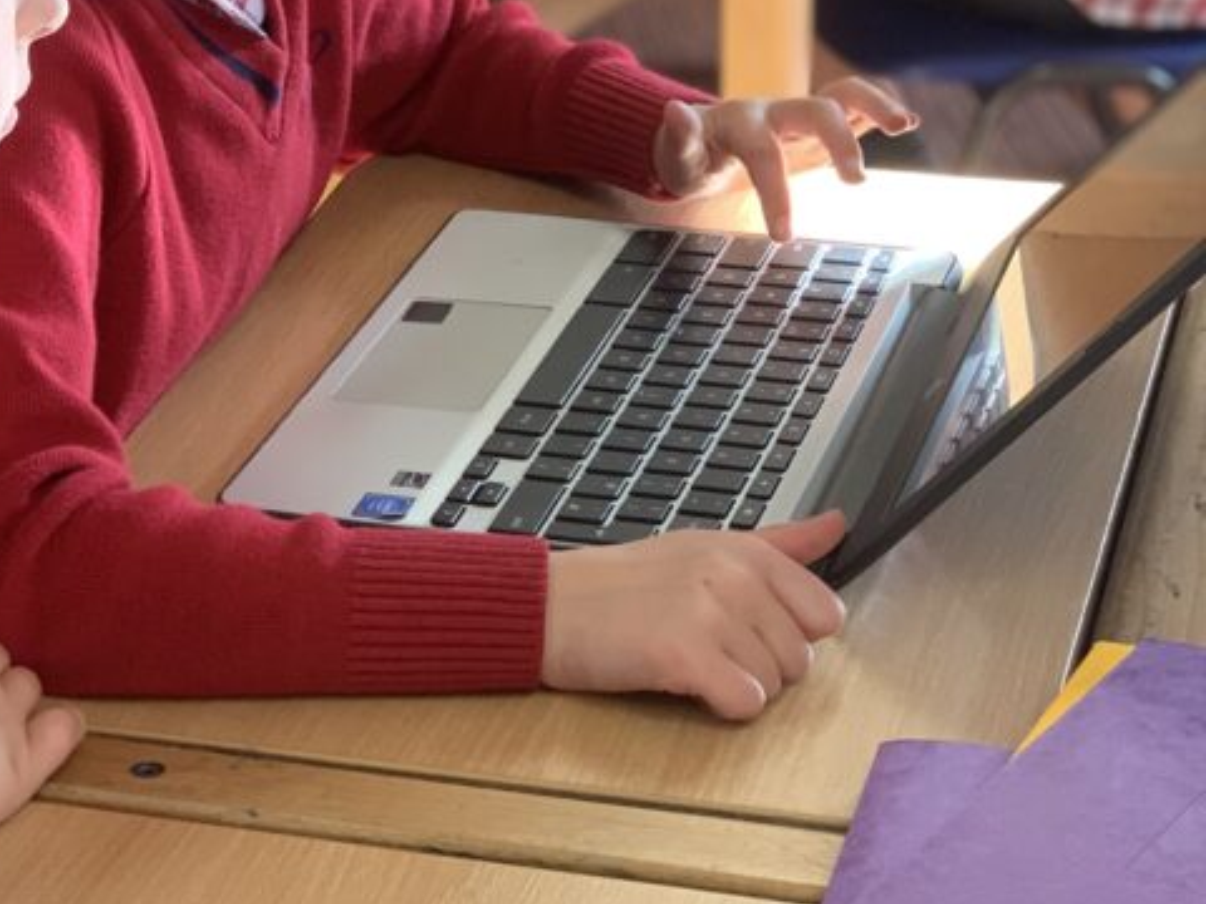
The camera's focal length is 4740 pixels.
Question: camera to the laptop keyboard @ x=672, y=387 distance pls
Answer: Looks like 158.6 centimetres.

